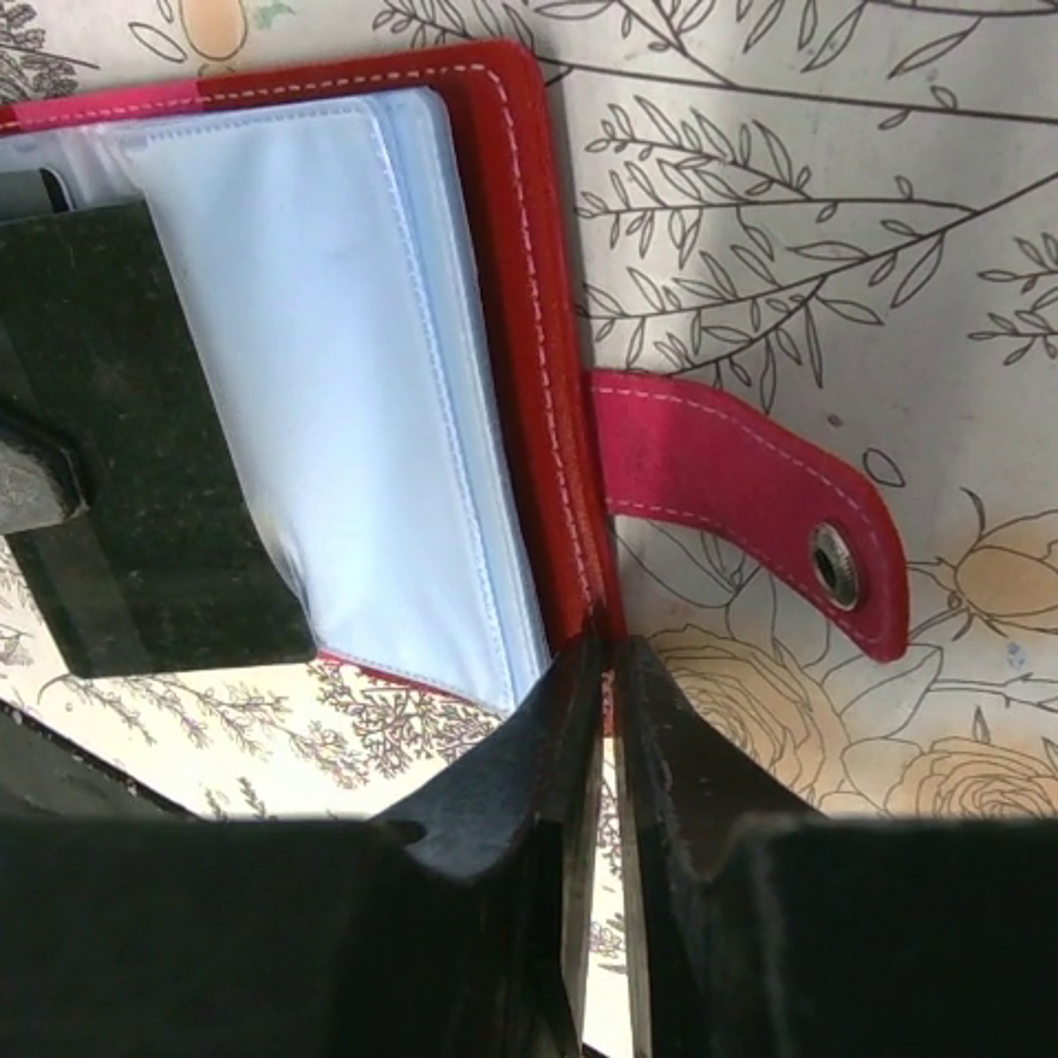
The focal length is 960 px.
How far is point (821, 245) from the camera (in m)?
0.11
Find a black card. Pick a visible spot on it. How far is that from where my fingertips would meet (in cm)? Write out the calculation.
Where the fingertips would meet: pixel (607, 657), depth ≈ 14.9 cm
Black card: pixel (36, 307), depth ≈ 15.5 cm
Ahead = object depth - fingertip depth = 15.5 - 14.9 = 0.6 cm
Right of the fingertips ≈ -9.4 cm
Down from the fingertips ≈ -5.6 cm
Distance = √(ahead² + right² + down²) = √(0.6² + (-9.4)² + (-5.6)²) = 11.0 cm
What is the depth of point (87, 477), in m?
0.17
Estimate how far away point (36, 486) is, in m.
0.16
